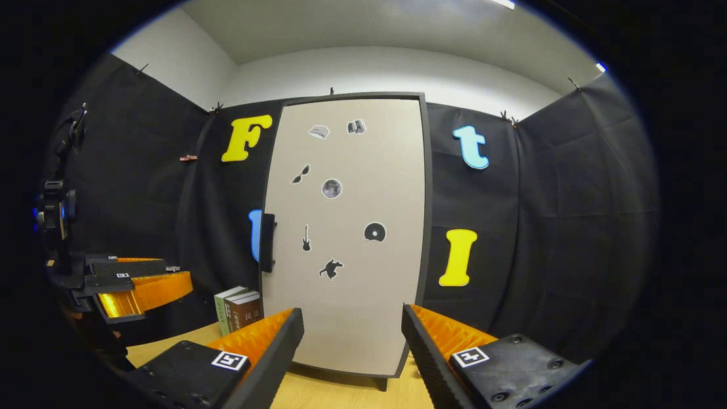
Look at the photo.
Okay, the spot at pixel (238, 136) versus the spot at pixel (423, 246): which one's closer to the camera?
The spot at pixel (423, 246).

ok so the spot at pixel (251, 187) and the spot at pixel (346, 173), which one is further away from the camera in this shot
The spot at pixel (251, 187).

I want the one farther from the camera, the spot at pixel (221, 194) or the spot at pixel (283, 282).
The spot at pixel (221, 194).

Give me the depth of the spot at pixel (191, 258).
34.1 in.

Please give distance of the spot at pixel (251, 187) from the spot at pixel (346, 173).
28.4 in.

